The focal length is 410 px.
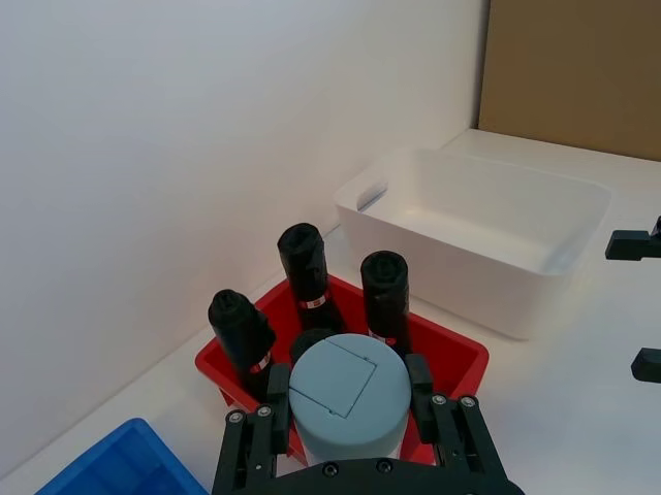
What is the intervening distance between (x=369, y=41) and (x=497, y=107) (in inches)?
16.07

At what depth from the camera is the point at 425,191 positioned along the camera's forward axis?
662 millimetres

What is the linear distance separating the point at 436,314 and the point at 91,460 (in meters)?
0.386

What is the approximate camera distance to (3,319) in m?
0.362

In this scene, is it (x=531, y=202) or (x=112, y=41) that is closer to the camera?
(x=112, y=41)

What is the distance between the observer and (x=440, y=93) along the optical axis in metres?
0.793

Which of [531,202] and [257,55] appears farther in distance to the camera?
[531,202]

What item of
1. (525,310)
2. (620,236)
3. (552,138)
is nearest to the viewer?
(620,236)

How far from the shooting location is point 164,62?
0.393m

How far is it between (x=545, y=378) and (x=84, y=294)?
484 mm

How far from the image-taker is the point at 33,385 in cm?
40.1

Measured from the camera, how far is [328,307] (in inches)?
17.41

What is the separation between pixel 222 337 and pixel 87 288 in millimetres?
174

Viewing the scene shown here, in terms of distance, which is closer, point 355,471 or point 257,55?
point 355,471

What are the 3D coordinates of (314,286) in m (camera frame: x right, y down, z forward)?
(-0.018, 0.044, 0.408)

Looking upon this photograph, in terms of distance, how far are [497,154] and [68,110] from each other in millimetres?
742

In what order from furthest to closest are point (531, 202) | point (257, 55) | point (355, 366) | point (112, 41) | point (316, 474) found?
point (531, 202), point (257, 55), point (112, 41), point (355, 366), point (316, 474)

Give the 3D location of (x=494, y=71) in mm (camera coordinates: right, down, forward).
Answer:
(336, -356, 840)

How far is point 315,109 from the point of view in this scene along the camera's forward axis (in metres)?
0.561

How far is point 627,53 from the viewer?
2.221 feet

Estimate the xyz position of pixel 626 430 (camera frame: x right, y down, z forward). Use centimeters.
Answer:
(27.2, 17.4, 37.4)

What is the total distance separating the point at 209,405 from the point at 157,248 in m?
0.185

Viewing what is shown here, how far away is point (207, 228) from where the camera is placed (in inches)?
19.51
